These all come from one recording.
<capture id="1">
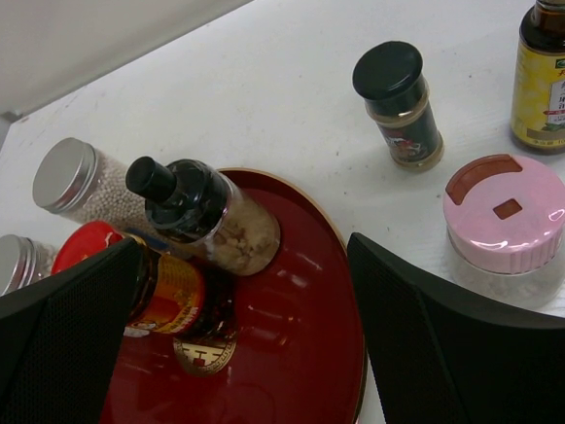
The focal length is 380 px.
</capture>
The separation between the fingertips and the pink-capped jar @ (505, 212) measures 112 millimeters.
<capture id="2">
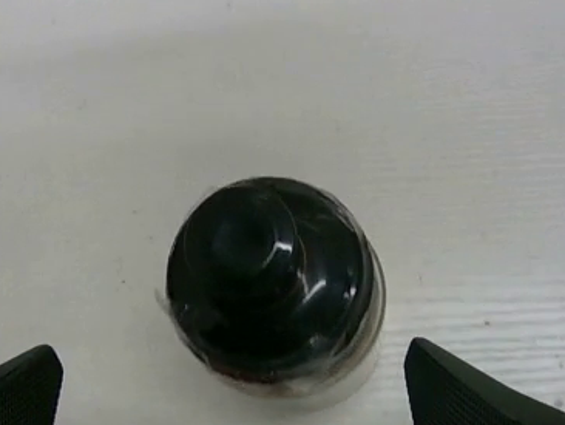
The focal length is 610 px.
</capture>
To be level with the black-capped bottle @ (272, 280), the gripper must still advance 6 millimeters.
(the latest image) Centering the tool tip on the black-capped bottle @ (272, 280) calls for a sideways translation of 10 millimeters right.
